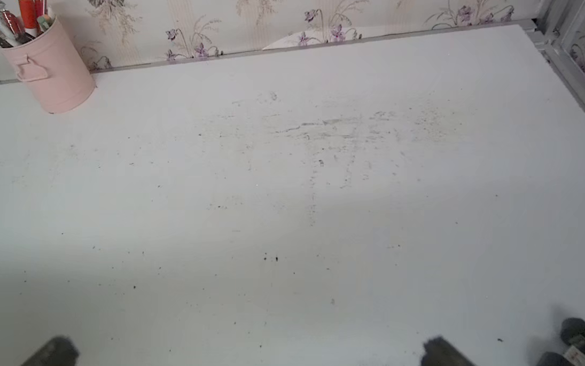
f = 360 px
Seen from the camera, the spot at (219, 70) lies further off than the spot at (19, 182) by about 10.7cm.
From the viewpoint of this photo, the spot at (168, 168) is 44.2cm away.
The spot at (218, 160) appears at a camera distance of 44.5cm.
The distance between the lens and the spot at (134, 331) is 33.4cm.
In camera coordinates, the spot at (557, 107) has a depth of 46.6cm.
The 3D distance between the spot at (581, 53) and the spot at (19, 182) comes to 79.8cm.
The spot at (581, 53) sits 55.9cm from the camera.
